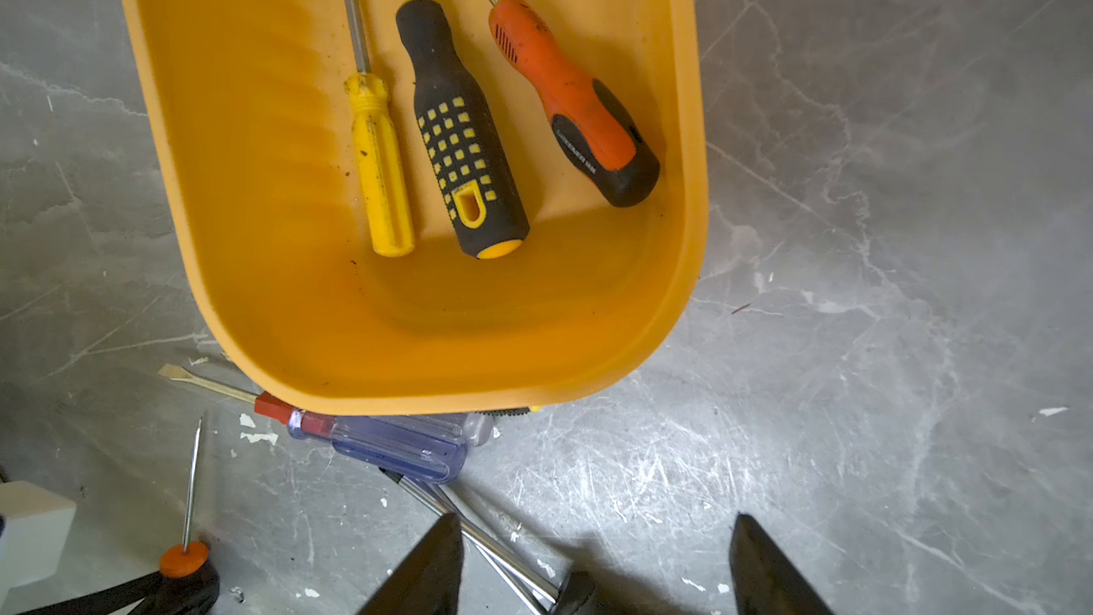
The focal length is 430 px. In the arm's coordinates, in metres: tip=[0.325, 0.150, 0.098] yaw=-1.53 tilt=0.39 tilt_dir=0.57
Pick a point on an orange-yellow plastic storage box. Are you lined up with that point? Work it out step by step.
Orange-yellow plastic storage box: pixel (429, 384)
Going straight down, the gripper lands at: (628, 385)
Offset right in the picture ≈ -0.059 m
Offset up in the picture ≈ 0.016 m
Picture right, in the arm's axes = (cos(yaw), sin(yaw)) = (cos(-1.53), sin(-1.53)) = (0.041, -0.999)
Picture up, in the arm's axes = (-sin(yaw), cos(yaw)) = (0.999, 0.041)
Move = offset right × picture right + offset up × picture up = -0.059 × (0.041, -0.999) + 0.016 × (0.999, 0.041) = (0.014, 0.060) m
Goal = tip + move = (0.325, 0.150) + (0.014, 0.060) = (0.339, 0.210) m
Distance to move = √(0.014² + 0.060²) = 0.062 m
Lined up (within 0.02 m)? 0.062 ≥ 0.02, so no
